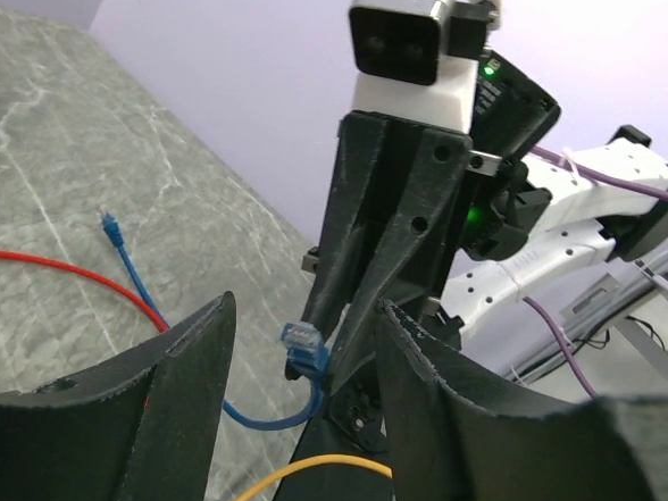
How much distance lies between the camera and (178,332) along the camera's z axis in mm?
106

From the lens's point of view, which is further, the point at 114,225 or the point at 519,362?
the point at 519,362

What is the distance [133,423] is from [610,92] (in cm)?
75.9

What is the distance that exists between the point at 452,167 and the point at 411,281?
58 millimetres

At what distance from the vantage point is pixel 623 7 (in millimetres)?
613

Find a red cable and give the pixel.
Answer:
(52, 262)

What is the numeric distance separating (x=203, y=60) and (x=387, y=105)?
0.67 metres

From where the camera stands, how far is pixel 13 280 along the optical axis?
1.103 ft

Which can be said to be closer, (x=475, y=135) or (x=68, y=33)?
(x=475, y=135)

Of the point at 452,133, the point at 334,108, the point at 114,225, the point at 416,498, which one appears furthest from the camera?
the point at 334,108

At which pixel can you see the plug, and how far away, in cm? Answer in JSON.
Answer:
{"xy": [303, 344], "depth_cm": 14.7}

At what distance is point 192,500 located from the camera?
0.340ft

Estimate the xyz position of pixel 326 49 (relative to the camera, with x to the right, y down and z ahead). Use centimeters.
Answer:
(-1.2, -32.8, 72.5)

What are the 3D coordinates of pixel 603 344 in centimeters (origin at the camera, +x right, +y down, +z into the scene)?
(45.1, 15.8, 74.9)

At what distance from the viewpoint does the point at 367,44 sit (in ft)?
0.67

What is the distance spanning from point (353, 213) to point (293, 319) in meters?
0.40

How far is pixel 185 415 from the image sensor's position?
0.319ft

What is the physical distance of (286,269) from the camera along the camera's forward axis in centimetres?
66.1

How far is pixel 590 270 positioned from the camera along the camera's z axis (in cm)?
74.6
